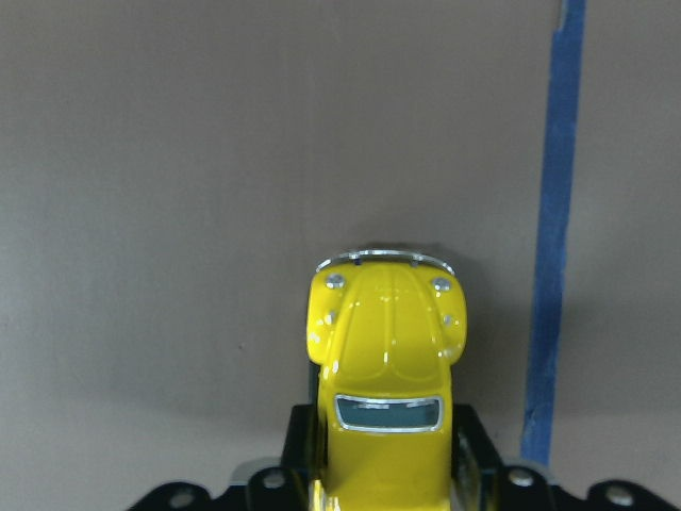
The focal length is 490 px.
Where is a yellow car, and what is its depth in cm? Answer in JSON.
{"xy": [386, 313], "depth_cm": 14.1}
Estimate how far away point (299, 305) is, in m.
0.16
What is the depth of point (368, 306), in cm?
14.2
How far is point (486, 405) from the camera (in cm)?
16.8
